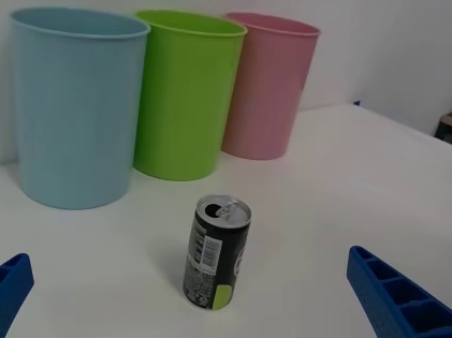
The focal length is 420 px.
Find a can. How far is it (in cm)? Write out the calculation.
Position in the image: (219, 231)
Edge pixels: (203, 308), (227, 196)
Span in the image = sqrt((227 - 203)^2 + (308 - 196)^2) = 115 px
True span: about 11.2 cm
Distance from the camera = focal length * true span / span in the image = 420 * 11.2 / 115 = 40.9 cm
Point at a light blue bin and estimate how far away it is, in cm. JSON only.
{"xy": [77, 92], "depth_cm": 46.7}
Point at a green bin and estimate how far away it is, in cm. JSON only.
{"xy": [189, 73], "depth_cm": 56.0}
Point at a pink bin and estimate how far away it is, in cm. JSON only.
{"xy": [275, 63], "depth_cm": 65.7}
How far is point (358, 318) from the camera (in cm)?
42.7
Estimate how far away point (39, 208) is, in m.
0.53
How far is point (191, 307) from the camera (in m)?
0.41
